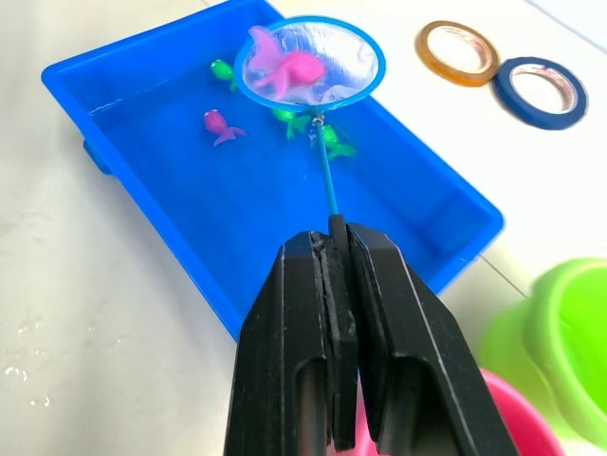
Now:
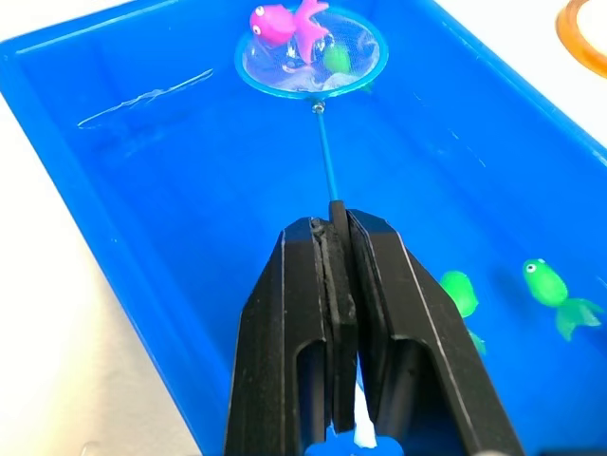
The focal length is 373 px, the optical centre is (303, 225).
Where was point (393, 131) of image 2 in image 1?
hidden
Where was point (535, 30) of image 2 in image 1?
[410, 27]
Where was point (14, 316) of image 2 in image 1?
[48, 222]
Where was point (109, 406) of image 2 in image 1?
[114, 268]
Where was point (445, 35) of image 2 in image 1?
hidden
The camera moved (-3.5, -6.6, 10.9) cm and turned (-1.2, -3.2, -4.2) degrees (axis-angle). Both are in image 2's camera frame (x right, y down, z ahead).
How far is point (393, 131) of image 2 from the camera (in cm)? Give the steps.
Same point in image 1: hidden, so can't triangulate
Estimated depth ~ 23.4 cm
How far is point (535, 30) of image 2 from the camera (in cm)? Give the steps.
Same point in image 1: (410, 27)
Lens distortion: small
With the camera's turn undone = (410, 27) rotated by (1.2, 3.2, 4.2) degrees = (449, 22)
Disparity in x = 449 - 535 = -86 px
Pixels from centre = 449 - 303 = 146 px
Depth = (focal length * move right - pixels from centre * move ahead) / disparity = (373 * (-3.5) - 146 * 10.9) / (-86) = (-1305.5 - 1591.4) / (-86) = -2896.9 / (-86) = 33.7 cm
